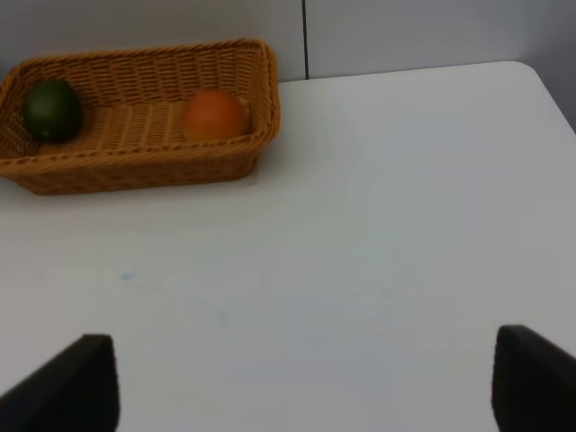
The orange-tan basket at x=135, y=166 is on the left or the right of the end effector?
left
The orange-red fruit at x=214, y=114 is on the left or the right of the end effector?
left
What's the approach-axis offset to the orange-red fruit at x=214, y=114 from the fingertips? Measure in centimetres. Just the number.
44.1
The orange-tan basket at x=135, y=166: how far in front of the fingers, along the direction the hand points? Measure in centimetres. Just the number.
38.7
